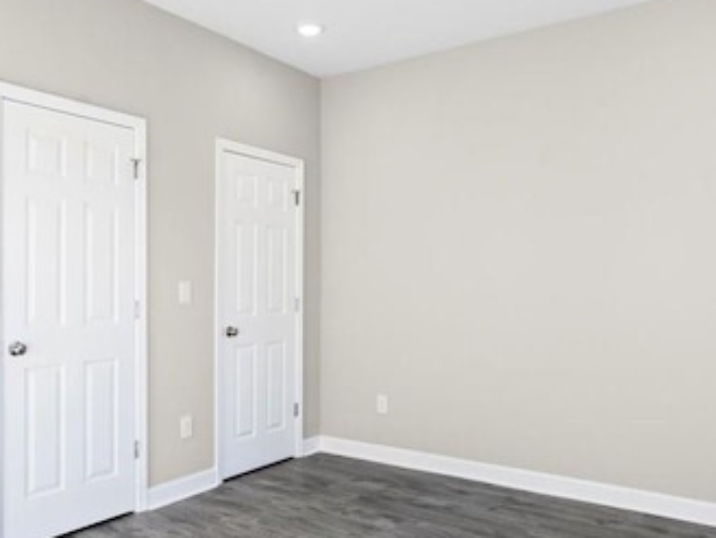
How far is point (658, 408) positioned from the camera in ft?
11.6

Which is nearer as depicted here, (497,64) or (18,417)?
(18,417)

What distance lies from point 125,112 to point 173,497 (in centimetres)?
217

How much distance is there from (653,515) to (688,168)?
1.85 metres

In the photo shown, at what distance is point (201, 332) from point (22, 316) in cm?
113

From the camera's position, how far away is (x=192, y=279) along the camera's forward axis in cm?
379

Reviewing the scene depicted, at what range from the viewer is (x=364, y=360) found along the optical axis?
466 centimetres

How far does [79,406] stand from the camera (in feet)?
10.3

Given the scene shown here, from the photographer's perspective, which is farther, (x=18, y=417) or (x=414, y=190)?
(x=414, y=190)

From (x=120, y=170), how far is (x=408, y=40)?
6.57ft

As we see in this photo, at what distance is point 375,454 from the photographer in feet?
14.9

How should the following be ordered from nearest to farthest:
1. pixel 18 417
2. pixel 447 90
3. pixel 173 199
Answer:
1. pixel 18 417
2. pixel 173 199
3. pixel 447 90

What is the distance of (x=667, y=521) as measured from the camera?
343 centimetres

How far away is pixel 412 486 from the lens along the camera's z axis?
398 centimetres

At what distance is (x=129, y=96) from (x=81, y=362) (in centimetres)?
144

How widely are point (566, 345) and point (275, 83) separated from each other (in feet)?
8.50

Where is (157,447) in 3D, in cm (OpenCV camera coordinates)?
(-114, 101, 355)

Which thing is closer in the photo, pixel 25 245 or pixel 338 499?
pixel 25 245

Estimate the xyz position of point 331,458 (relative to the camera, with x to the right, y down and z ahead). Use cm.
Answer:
(-20, 137, 460)

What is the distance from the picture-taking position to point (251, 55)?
169 inches

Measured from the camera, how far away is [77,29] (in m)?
3.21

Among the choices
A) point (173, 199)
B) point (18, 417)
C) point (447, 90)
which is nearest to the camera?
point (18, 417)

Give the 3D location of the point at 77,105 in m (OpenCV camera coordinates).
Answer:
(-1.40, -0.80, 3.15)
